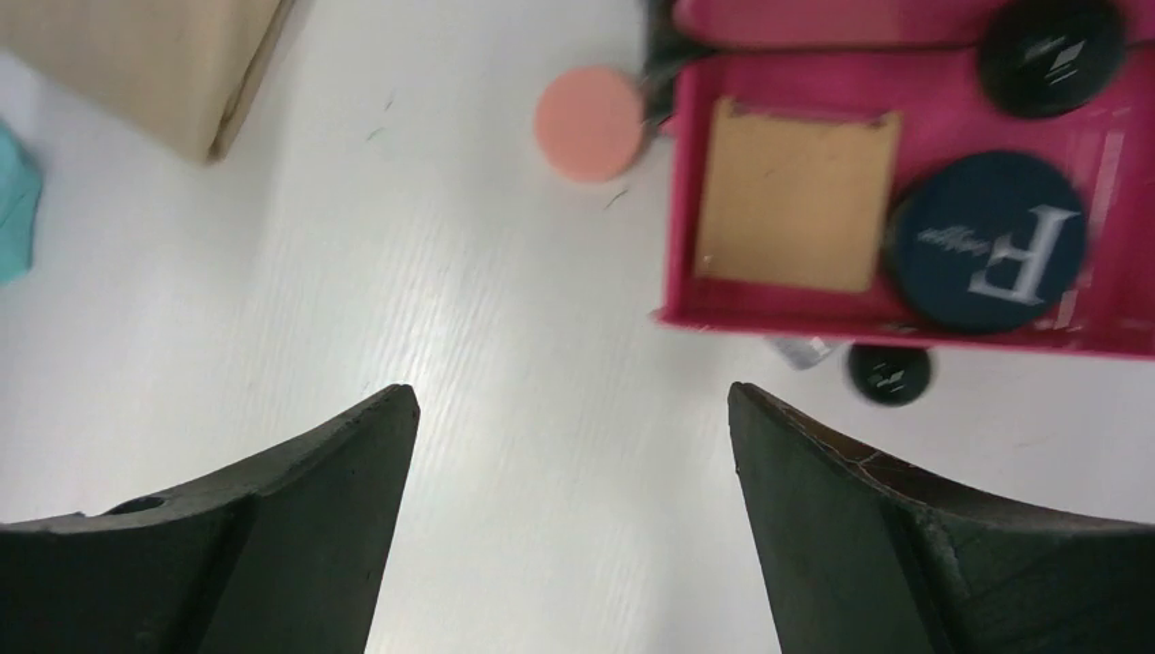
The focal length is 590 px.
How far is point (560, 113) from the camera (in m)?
0.291
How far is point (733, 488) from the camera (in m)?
0.310
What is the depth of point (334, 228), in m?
0.324
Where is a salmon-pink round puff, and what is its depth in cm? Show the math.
Location: (587, 121)
Edges: (586, 67), (591, 182)
Span in pixels = sqrt((591 - 586)**2 + (182 - 67)**2) = 115 px
Physical span ~ 5.6 cm
Depth = focal length * physical span / span in pixels = 590 * 5.6 / 115 = 28.7 cm
